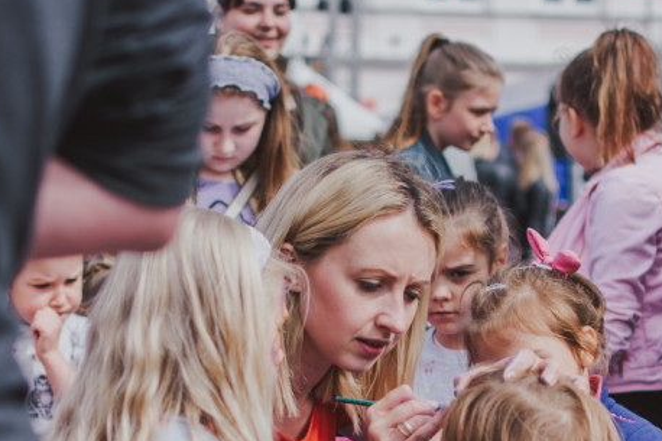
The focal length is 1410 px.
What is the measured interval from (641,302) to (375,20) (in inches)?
827

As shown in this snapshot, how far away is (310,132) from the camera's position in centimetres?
527

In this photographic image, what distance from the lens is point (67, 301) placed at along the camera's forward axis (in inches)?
126

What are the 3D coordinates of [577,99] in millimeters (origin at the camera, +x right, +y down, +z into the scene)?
(712, -349, 4137)

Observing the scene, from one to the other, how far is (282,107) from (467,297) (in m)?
1.21

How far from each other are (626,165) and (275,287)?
193 centimetres

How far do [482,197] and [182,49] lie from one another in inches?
108

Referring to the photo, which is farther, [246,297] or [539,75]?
[539,75]

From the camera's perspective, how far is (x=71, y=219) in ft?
3.55

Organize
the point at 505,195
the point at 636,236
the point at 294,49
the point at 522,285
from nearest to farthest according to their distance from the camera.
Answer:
the point at 522,285, the point at 636,236, the point at 505,195, the point at 294,49

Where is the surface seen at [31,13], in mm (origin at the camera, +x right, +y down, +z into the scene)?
(-193, -132, 909)

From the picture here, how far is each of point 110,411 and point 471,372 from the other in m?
0.58

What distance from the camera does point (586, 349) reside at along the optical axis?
8.64 feet

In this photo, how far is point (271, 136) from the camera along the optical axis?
4.15 metres

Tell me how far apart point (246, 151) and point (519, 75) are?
21455mm

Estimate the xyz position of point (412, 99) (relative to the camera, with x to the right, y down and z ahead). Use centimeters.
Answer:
(28, -42, 496)

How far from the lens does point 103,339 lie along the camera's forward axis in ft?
6.88

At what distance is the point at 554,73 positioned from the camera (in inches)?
439

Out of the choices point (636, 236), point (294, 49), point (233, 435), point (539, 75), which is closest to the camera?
point (233, 435)

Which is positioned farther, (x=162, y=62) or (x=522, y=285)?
(x=522, y=285)

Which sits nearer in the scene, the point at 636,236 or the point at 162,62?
the point at 162,62

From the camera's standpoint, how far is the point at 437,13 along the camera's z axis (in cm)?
2492

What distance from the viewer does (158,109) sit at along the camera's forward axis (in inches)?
42.2
